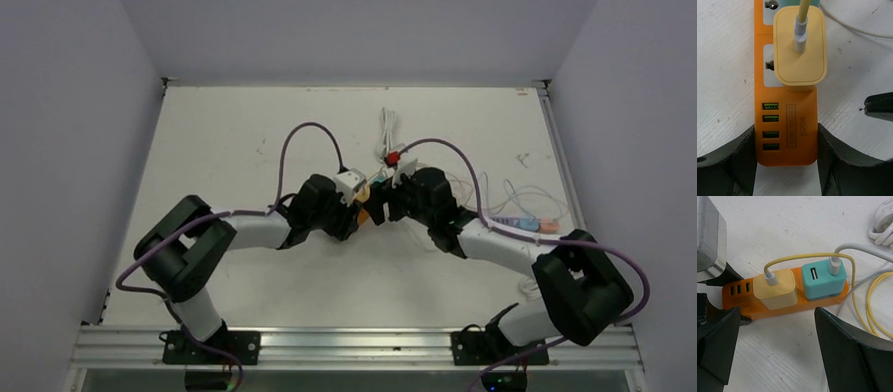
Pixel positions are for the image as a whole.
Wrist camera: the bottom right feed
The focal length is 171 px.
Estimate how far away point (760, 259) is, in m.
0.262
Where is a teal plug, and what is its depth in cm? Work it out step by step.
Pixel: (823, 281)
Edges: (803, 283), (846, 274)
Apparent size = sqrt((846 - 803)**2 + (283 - 274)**2) = 44 px
Actual size ~ 4.2 cm
Distance from the camera = focal length * actual size / apparent size = 171 * 4.2 / 44 = 16.3 cm
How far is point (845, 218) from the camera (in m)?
0.252
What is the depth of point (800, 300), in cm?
19.9
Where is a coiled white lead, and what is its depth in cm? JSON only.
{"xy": [892, 219], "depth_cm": 20.8}
